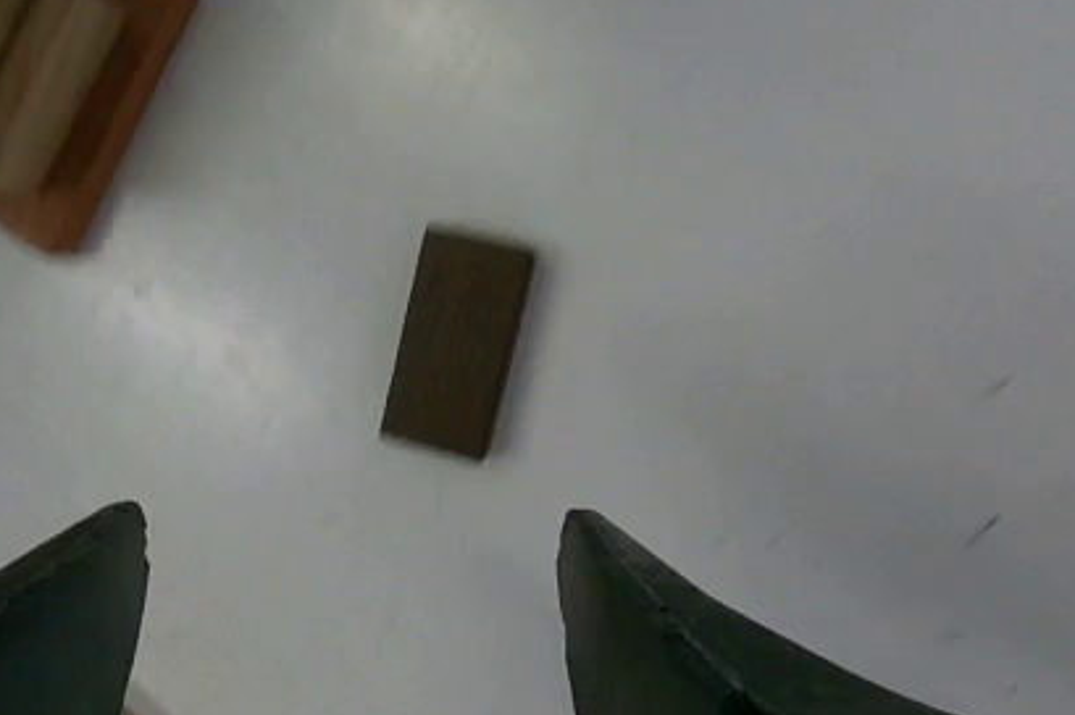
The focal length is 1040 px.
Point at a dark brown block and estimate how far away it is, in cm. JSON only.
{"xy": [474, 282], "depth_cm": 27.3}
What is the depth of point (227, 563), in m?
0.316
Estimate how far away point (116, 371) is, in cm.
31.7
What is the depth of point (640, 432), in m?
0.281
